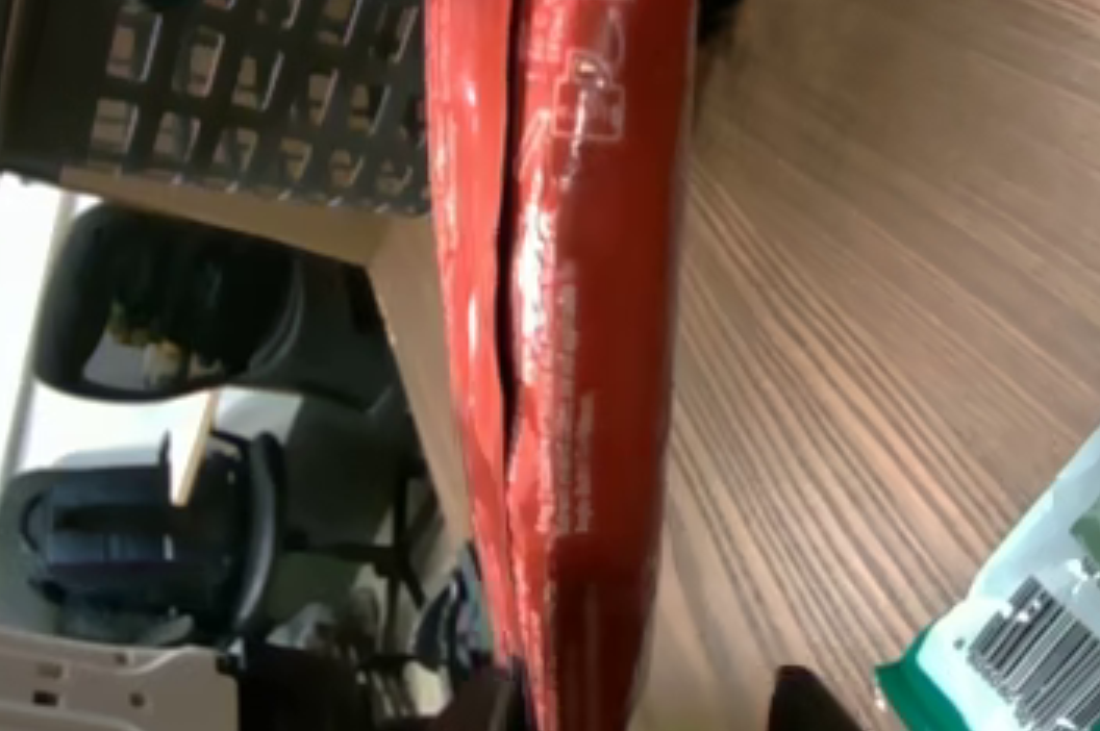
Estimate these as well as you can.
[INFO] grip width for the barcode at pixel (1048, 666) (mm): 34
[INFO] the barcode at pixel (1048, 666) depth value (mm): 255
